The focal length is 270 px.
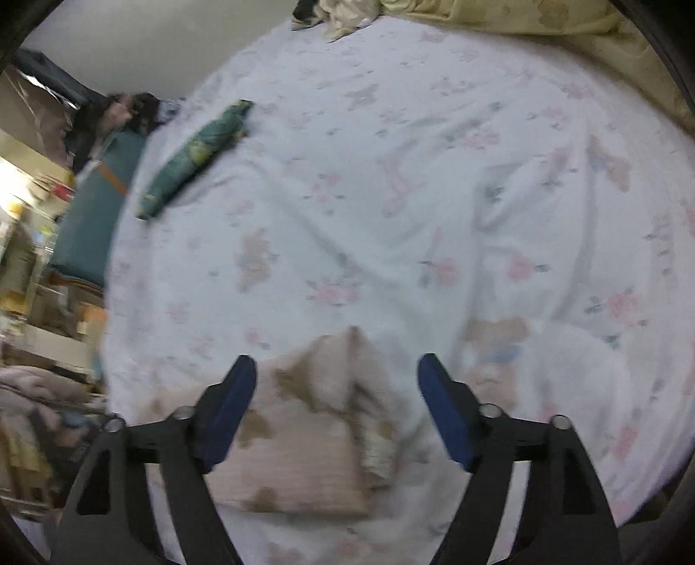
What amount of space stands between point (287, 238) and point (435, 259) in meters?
0.16

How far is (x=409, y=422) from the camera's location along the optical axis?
171 mm

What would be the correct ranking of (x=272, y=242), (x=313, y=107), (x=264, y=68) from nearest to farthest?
(x=272, y=242), (x=313, y=107), (x=264, y=68)

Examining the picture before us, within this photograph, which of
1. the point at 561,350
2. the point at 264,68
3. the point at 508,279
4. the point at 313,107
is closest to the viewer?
the point at 561,350

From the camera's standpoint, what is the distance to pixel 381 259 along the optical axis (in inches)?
8.72

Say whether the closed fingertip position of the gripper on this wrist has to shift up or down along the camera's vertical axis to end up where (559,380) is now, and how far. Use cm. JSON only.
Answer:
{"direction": "down", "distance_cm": 2.4}

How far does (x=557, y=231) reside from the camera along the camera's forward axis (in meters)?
0.15

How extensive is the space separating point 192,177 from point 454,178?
1.581ft

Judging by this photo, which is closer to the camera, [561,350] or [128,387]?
[561,350]

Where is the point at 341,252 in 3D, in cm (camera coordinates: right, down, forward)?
(0.3, -3.3, 24.3)

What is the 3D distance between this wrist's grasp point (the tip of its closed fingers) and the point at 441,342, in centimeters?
8.9

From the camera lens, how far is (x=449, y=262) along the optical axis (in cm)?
18.9

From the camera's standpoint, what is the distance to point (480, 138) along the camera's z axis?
0.681ft

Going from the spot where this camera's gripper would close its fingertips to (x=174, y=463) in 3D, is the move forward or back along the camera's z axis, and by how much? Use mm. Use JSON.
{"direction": "back", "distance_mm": 73}

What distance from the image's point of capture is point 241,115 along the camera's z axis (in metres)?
0.42

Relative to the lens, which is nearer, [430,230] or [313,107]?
[430,230]

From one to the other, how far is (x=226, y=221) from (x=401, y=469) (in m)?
0.36

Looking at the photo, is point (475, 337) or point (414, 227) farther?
point (414, 227)

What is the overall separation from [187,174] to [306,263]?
34.7cm

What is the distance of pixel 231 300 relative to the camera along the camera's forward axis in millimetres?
291

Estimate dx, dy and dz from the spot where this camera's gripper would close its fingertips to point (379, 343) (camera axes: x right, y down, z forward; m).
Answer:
(0.031, 0.006, 0.074)

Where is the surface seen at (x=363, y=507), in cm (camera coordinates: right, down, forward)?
(1.8, 15.5, 14.3)

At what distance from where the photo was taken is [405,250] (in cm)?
21.2

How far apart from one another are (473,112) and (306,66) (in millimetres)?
411

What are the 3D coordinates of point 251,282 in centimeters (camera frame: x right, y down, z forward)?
(-9.5, -0.7, 28.4)

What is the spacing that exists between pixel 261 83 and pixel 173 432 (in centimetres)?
72.1

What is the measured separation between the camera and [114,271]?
0.49 metres
